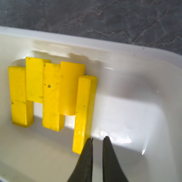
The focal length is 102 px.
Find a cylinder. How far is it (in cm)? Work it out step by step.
Position in the image: (70, 88)
Edge pixels: (69, 115), (72, 62)
Apparent size = √((72 - 69)² + (115 - 62)²) = 53 px
True size ≈ 6.0 cm
Distance from the camera = focal length · true size / apparent size = 102 · 6.0 / 53 = 11.5 cm
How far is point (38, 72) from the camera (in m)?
0.14
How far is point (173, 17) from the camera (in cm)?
10.8
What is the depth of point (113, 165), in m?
0.06
